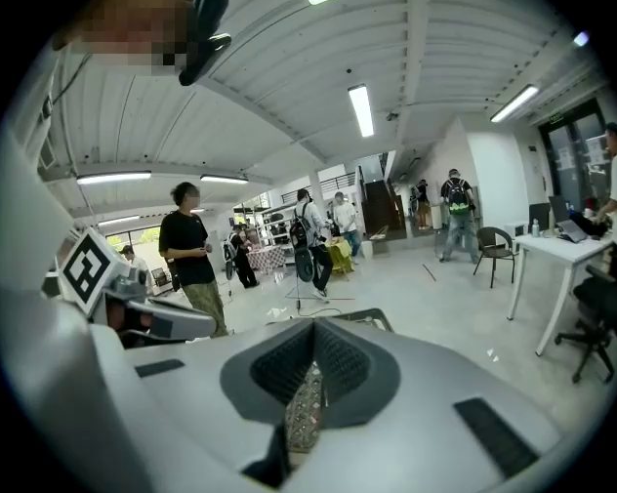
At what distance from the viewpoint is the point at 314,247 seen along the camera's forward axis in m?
1.957

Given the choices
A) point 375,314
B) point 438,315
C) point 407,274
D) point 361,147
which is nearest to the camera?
point 375,314

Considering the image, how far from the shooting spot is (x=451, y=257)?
212.3 centimetres

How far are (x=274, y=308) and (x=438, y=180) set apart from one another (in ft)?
16.701

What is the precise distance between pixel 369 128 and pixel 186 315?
2774mm

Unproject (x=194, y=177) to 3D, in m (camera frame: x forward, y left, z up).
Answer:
(2.498, 2.387, 1.436)

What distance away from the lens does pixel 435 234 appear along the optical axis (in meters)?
2.939

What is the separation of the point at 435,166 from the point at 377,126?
2.284 m

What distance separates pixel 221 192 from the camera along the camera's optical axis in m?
4.010

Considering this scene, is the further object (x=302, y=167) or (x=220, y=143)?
(x=302, y=167)

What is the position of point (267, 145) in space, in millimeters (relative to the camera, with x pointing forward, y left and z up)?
(2538, 833, 1982)

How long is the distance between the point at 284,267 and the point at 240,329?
219.0 centimetres

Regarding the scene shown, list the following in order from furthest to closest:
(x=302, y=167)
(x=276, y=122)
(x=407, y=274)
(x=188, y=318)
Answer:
(x=302, y=167) → (x=407, y=274) → (x=276, y=122) → (x=188, y=318)

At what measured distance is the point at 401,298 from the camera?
163.0 cm

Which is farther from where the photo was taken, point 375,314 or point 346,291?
point 346,291

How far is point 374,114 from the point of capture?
1970 mm

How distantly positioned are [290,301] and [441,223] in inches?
172.54

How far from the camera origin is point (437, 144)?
2608mm

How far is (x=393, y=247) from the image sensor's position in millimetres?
3467

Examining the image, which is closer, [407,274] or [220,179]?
[407,274]

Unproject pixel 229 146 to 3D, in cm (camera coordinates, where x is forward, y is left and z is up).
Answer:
(224.5, 146.2, 182.7)

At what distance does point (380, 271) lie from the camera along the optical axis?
2.540m

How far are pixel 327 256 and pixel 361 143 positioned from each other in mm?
3096
